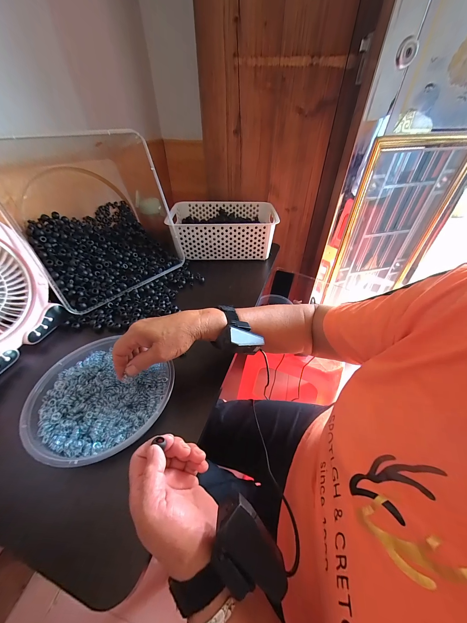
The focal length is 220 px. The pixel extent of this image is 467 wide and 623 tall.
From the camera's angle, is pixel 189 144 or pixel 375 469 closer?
pixel 375 469

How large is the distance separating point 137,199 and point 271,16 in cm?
48.6

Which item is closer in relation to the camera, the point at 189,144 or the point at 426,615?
the point at 426,615

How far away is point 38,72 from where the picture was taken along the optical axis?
0.548m

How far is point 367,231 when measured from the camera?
0.781m

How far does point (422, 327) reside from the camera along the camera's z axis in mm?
205

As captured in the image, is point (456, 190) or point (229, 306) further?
point (456, 190)

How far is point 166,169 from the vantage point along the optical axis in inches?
34.91

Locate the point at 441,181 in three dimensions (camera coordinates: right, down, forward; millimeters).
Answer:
(667, -415, 715)

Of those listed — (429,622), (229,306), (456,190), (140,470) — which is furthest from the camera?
(456,190)

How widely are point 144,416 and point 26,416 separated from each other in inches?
5.50

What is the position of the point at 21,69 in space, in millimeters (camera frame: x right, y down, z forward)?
(-516, -589, 542)

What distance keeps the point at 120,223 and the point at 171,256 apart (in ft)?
0.519

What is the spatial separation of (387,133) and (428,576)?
802mm

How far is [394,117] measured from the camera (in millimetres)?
544

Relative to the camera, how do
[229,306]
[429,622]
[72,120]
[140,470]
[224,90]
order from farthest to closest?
[72,120], [224,90], [229,306], [140,470], [429,622]

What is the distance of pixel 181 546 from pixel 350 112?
91.8 centimetres

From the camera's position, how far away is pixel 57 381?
0.319 m

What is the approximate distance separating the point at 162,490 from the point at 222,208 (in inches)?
28.89

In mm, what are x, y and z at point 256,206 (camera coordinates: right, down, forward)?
(75, -345, 730)

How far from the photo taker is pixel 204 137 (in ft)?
2.284

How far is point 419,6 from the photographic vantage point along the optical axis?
438 millimetres

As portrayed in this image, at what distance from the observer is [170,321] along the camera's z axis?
302 millimetres
